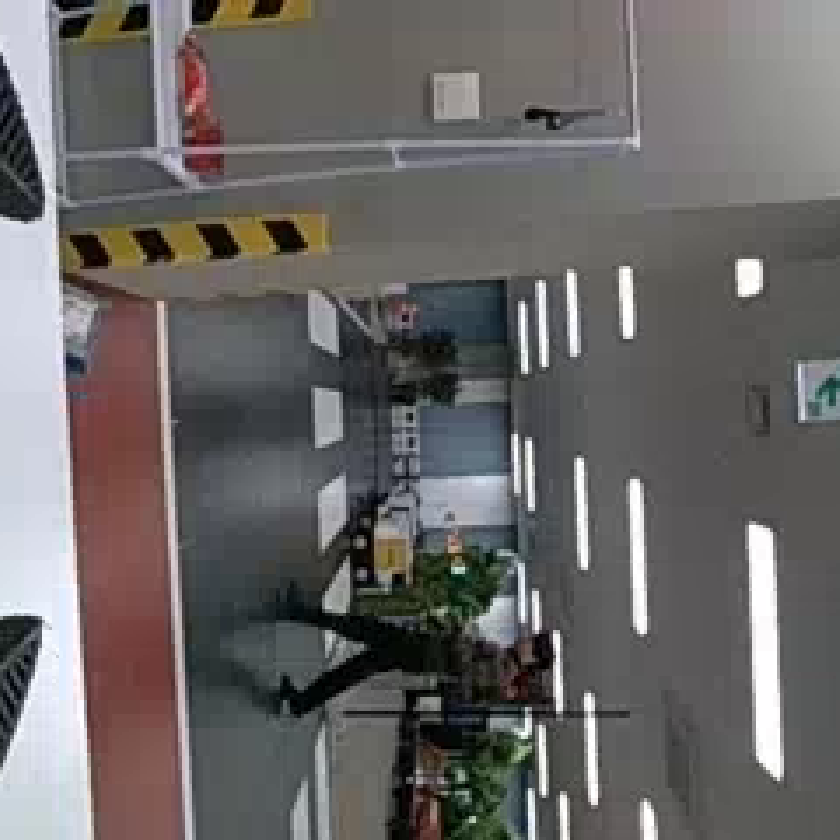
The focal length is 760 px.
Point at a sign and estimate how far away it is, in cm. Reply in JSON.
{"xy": [827, 376], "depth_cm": 277.9}
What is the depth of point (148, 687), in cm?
283.3
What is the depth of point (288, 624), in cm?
530.2
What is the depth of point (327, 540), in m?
7.068
